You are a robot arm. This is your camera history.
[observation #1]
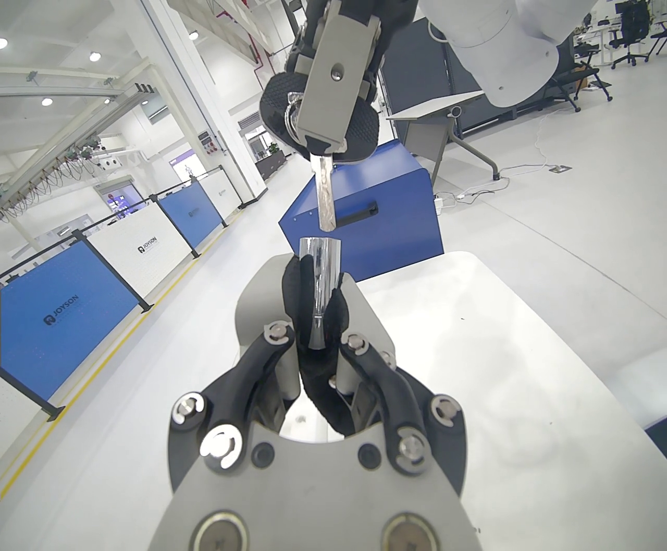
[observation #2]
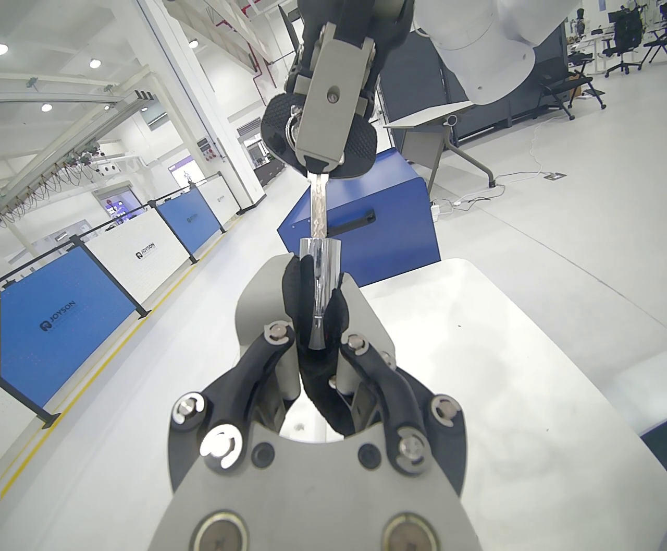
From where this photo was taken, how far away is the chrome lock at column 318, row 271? 11.4 cm
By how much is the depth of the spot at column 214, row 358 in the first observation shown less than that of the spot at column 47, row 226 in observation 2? 271.3 cm
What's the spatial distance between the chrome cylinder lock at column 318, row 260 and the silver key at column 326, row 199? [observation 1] 3.2 cm
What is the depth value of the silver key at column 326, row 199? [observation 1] 12.3 cm
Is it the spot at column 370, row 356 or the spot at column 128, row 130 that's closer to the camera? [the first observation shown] the spot at column 370, row 356
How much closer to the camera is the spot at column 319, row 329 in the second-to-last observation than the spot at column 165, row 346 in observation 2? 208.5 cm
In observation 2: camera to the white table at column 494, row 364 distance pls 37.4 cm
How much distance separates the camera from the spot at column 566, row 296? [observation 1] 105.0 cm
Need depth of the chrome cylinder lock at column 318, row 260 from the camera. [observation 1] 11.3 cm
